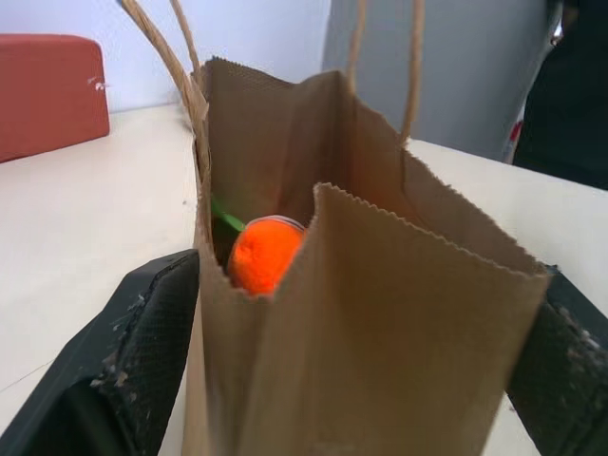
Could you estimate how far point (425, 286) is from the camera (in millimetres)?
68

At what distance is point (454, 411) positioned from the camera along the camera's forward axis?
0.249ft

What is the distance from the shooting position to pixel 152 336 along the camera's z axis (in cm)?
6.6

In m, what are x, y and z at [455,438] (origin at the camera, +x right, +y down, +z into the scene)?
(0.032, 0.045, 0.080)

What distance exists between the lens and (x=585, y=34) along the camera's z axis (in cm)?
78.8

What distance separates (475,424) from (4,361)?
0.229 m

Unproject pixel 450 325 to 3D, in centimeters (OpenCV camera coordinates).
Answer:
(2.7, 1.8, 6.9)

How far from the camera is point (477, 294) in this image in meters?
0.065

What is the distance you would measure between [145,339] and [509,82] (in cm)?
101.7

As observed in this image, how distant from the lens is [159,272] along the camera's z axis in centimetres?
7.6

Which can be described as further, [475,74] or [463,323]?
[475,74]

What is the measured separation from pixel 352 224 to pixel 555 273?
0.041 m

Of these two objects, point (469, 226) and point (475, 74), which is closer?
point (469, 226)

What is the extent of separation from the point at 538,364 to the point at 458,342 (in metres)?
0.015

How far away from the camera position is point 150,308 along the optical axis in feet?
0.219

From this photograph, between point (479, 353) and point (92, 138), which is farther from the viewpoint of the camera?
point (92, 138)

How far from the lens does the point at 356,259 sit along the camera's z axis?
0.074m
